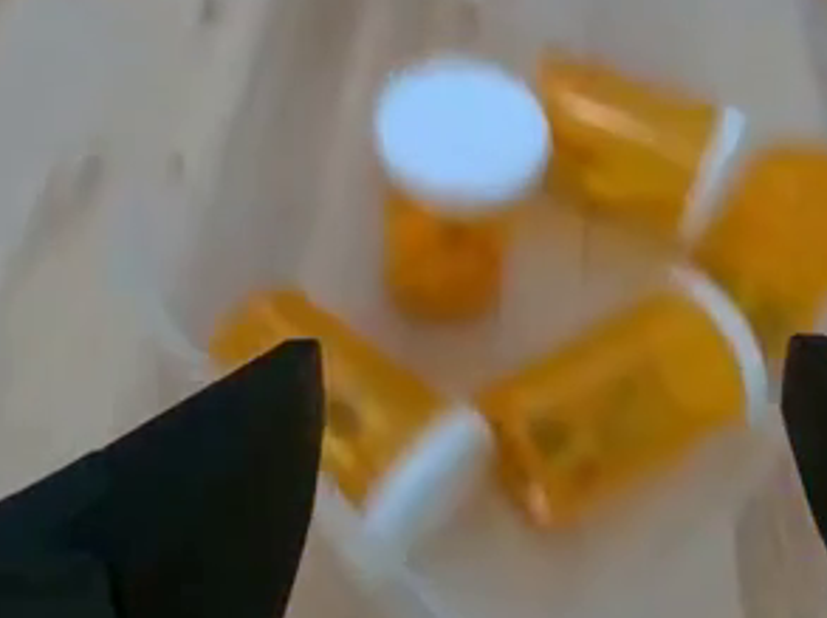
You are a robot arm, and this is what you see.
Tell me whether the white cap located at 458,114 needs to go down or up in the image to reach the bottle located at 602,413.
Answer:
down
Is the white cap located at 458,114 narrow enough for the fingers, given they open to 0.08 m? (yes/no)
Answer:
yes
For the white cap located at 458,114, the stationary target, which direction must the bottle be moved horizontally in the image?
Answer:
left
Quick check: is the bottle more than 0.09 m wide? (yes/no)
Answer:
no
